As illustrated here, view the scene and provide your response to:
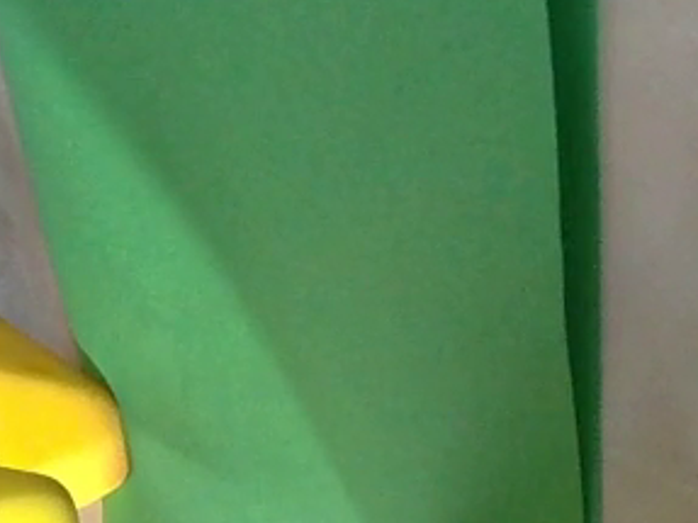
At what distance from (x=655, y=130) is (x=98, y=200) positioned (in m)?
0.088

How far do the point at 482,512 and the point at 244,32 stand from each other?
0.052 metres

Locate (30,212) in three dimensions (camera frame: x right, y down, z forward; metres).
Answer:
(-0.052, -0.008, 0.160)

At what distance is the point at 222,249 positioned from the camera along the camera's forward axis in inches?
4.31

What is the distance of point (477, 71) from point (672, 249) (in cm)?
2.1

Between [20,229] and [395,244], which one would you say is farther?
[20,229]

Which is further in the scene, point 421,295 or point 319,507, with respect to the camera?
point 319,507

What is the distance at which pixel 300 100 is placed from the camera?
0.092 m

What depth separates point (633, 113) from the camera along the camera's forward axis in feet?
0.212

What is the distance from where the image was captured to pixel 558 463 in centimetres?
7.6

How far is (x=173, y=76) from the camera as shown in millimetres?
109

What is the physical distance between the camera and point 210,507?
128 millimetres

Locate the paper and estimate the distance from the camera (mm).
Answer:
(290,130), 94 mm

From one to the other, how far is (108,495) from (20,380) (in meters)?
0.027

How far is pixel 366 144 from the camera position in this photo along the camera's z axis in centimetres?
8.6

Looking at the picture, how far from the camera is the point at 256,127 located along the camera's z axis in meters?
0.098

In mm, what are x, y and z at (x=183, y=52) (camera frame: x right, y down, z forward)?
(-18, -23, 106)

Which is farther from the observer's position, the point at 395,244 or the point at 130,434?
the point at 130,434
